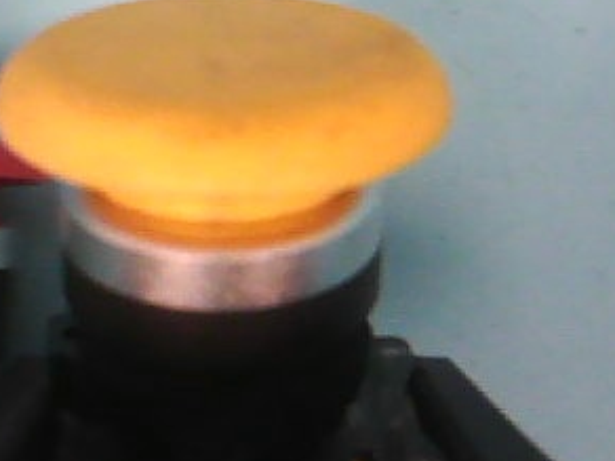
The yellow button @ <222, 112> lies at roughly 3.7 inches from the camera.
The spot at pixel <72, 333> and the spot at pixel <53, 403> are 0.3 inches apart.
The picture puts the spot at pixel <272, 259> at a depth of 3.7 inches.
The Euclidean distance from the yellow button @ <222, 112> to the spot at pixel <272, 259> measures 0.6 inches.
